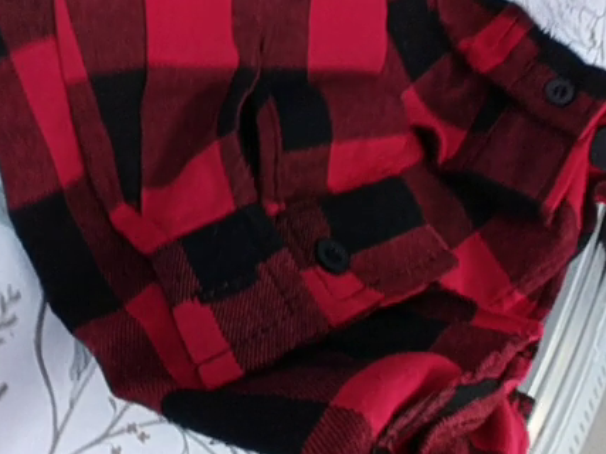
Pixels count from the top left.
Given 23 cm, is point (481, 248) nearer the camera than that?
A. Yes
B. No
A
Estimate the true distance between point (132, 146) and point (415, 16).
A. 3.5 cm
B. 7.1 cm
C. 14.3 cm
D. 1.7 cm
C
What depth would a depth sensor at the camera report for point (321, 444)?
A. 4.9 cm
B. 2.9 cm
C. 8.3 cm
C
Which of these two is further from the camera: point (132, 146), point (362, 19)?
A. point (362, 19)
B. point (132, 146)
A
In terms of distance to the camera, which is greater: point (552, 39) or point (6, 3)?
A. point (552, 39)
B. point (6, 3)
A
